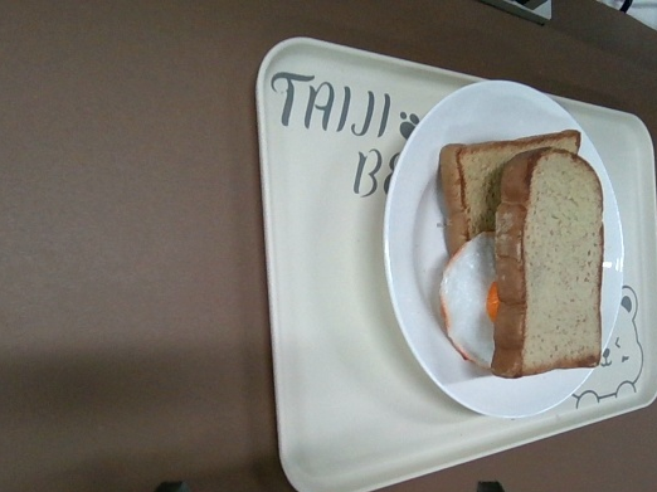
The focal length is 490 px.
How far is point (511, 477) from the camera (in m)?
0.37
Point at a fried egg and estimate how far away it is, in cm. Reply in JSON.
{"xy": [467, 290], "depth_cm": 30.7}
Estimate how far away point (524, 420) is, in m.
0.37
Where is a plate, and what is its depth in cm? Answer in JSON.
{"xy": [499, 110], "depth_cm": 32.1}
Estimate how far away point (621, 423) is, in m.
0.44
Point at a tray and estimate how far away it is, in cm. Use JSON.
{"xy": [366, 424], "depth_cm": 30.3}
